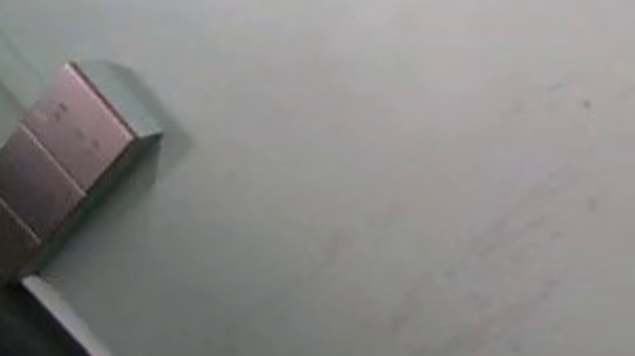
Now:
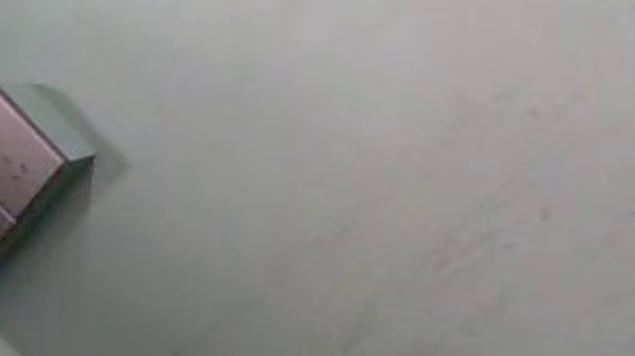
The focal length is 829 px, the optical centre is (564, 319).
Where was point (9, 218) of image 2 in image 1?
[80, 191]
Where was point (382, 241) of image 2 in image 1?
[433, 225]
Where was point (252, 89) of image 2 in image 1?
[314, 72]
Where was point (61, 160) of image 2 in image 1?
[131, 136]
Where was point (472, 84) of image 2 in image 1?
[527, 74]
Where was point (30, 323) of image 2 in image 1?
[94, 292]
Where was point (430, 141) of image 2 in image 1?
[484, 128]
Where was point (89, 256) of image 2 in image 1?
[152, 230]
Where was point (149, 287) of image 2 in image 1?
[208, 262]
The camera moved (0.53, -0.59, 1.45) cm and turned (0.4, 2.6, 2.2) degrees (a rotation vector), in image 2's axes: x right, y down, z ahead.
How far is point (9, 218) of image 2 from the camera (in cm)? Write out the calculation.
Match in image 1: (80, 191)
Lens distortion: too large to triangulate
Depth ≈ 76.0 cm
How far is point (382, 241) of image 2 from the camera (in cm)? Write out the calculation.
Match in image 1: (433, 225)
Lens distortion: small
Corrected for the turn = (433, 225) rotated by (-0.4, -2.6, -2.2) degrees = (391, 236)
Parallax in x = 391 - 382 = 9 px, too small to triangulate
Depth ≈ 74.8 cm
